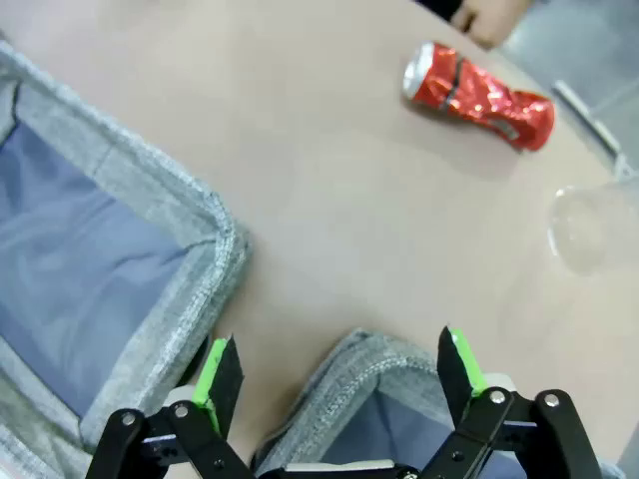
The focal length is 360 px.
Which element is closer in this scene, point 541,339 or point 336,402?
point 336,402

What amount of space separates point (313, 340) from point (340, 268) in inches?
2.11

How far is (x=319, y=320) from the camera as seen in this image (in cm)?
24.8

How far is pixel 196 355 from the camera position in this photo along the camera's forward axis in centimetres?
22.9

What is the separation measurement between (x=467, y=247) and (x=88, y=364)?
0.979ft

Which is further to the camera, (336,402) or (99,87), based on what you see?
(99,87)

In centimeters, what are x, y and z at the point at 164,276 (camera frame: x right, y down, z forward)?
(-10.4, 2.0, 23.2)

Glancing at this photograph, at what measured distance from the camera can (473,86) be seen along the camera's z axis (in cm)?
23.5

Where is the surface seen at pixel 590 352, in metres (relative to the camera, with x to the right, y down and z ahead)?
(0.261, 0.101, 0.270)

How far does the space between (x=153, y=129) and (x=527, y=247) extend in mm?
319

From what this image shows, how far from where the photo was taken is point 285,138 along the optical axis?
263mm

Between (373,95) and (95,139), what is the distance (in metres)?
0.221

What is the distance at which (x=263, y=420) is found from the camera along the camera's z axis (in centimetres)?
23.4

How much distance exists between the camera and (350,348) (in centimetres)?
23.2

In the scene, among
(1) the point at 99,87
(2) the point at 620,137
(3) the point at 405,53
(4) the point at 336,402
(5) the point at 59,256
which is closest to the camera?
(4) the point at 336,402

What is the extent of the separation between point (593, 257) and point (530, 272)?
89mm

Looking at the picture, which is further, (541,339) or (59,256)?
(541,339)

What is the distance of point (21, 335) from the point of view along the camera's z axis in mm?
213

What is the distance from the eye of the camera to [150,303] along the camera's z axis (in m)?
0.229

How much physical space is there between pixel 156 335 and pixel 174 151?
134 mm

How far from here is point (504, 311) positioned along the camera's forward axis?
0.264 m

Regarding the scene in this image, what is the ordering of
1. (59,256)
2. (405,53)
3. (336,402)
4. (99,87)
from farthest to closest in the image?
(405,53)
(99,87)
(59,256)
(336,402)

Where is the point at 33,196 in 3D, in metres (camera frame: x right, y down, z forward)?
(-0.227, -0.041, 0.227)
